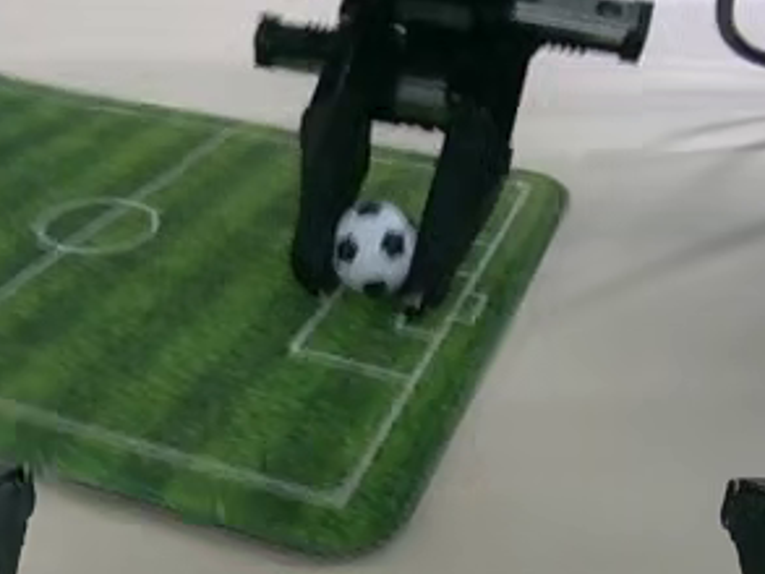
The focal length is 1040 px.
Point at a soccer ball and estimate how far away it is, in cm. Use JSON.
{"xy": [374, 243], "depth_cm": 25.3}
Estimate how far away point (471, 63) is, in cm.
24.9
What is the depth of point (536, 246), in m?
0.29
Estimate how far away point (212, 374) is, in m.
0.22
